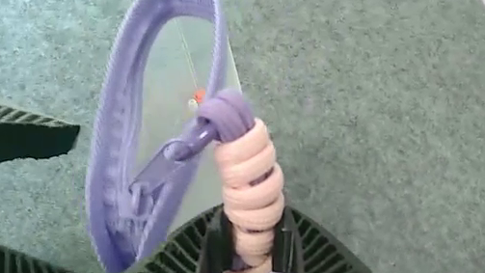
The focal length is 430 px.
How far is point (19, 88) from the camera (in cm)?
34.8
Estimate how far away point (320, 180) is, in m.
0.368
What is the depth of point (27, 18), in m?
0.370
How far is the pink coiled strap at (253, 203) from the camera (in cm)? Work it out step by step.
Actual span: about 1.6 cm
Opposite edges: (224, 206), (284, 201)
Apparent span = sqrt((284 - 224)^2 + (206 - 201)^2) = 60 px
Depth = focal length * actual span / apparent span = 430 * 1.6 / 60 = 11.5 cm
